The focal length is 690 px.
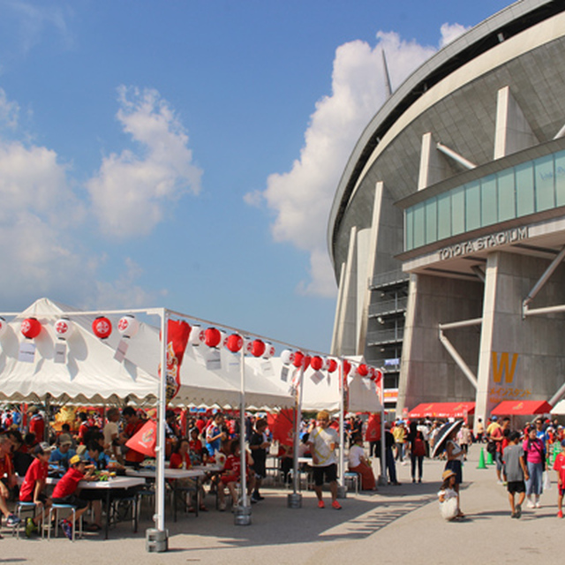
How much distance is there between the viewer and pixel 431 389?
46406mm

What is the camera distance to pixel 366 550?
9.49m

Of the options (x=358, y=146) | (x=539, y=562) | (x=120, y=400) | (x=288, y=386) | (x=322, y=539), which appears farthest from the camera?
(x=358, y=146)

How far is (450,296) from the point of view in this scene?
155ft

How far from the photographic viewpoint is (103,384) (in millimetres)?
10133

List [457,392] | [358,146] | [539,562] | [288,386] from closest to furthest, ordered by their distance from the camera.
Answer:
[539,562], [288,386], [457,392], [358,146]

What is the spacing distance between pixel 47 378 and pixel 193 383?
7.88 ft

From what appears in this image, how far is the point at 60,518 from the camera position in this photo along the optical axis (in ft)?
33.7

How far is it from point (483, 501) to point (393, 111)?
41.2 metres

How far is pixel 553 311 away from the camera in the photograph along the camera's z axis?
37.6m

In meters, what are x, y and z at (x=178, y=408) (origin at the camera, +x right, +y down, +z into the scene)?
(-3.39, 4.11, 22.59)

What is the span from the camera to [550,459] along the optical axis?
26.2 metres

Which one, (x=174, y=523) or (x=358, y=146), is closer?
(x=174, y=523)

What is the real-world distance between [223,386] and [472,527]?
4.84 m

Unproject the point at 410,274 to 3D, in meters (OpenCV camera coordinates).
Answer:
(8.65, -0.56, 46.62)

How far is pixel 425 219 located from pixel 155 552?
36.9m

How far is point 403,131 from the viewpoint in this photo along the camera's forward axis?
160ft

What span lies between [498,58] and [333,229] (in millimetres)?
32024

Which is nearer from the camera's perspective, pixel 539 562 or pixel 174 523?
pixel 539 562

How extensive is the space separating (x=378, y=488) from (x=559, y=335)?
90.6ft

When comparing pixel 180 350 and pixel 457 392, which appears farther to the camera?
pixel 457 392

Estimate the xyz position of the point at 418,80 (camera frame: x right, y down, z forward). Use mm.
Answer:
(9395, -13895, 47688)

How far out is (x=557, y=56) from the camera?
37562 millimetres
